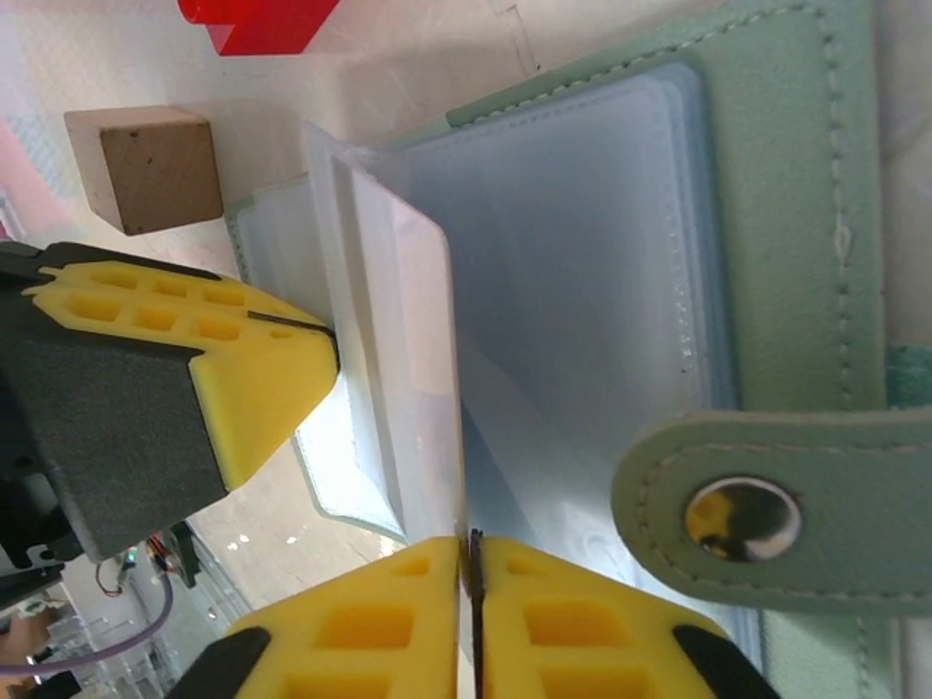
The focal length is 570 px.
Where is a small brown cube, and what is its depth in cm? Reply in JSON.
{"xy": [143, 168], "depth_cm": 15.9}
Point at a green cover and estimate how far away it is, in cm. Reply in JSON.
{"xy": [794, 219], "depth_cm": 6.9}
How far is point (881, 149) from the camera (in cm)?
6.1
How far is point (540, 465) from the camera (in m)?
0.110
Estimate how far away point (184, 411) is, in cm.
11.7
